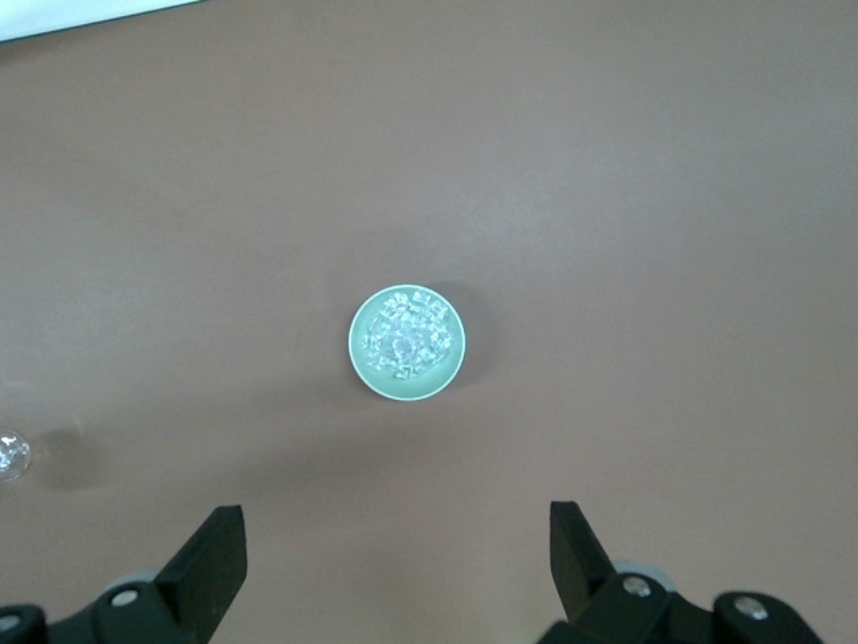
Width-wise, the pale green bowl at (424, 385) comes in at 135 millimeters.
